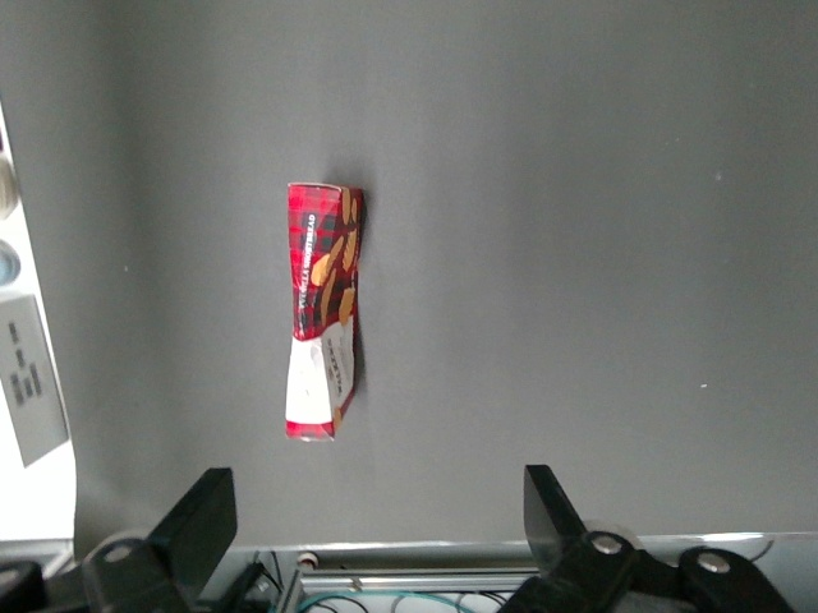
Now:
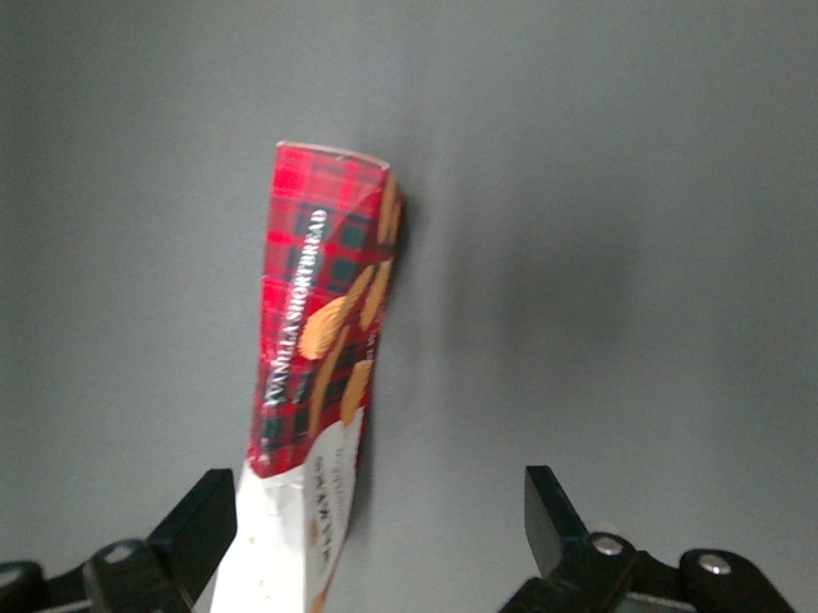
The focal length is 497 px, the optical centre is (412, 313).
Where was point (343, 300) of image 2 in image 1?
[329, 255]
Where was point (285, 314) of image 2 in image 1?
[302, 265]
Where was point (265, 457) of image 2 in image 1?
[301, 332]
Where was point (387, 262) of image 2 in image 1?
[354, 231]
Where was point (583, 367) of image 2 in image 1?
[480, 278]
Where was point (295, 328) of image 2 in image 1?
[308, 271]
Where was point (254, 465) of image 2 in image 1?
[297, 336]
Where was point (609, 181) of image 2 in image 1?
[482, 166]
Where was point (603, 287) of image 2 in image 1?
[486, 230]
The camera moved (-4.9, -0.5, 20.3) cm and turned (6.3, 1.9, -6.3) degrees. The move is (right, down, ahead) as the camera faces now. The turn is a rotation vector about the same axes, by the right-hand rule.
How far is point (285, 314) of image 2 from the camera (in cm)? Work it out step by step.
Same point in image 1: (302, 265)
Lens distortion: small
Corrected for the turn = (302, 265) rotated by (-6.3, -1.9, 6.3) degrees = (288, 307)
Disparity in y = 307 - 314 = -7 px, too small to triangulate
Depth ≈ 17.7 cm
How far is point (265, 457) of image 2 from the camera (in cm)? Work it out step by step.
Same point in image 1: (301, 332)
Lens distortion: small
Corrected for the turn = (301, 332) rotated by (-6.3, -1.9, 6.3) degrees = (278, 374)
Disparity in y = 374 - 457 = -83 px
Pixels from centre = 374 - 313 = 61 px
Depth = (focal length * move down - pixels from centre * move ahead) / disparity = (497 * (-0.5) - 61 * 20.3) / (-83) = (-248.5 - 1238.3) / (-83) = -1486.8 / (-83) = 17.9 cm
